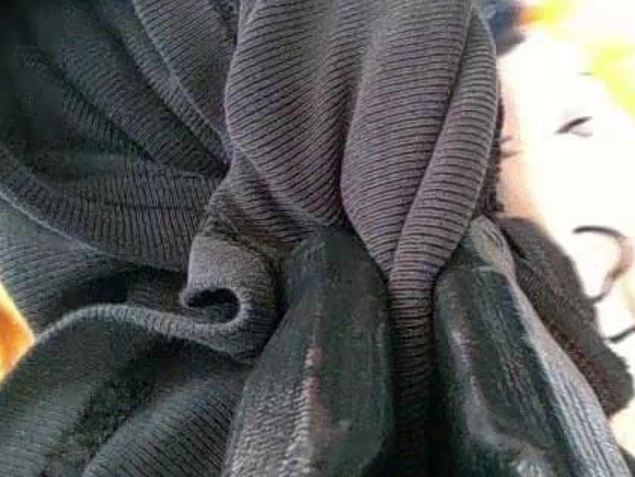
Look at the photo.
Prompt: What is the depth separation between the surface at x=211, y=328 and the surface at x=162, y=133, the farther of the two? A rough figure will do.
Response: 24 mm

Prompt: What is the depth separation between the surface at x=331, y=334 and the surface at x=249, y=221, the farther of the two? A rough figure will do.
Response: 30 mm

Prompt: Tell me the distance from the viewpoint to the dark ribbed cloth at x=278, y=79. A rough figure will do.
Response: 90 mm

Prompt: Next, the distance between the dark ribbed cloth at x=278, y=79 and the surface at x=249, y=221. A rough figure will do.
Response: 22 mm

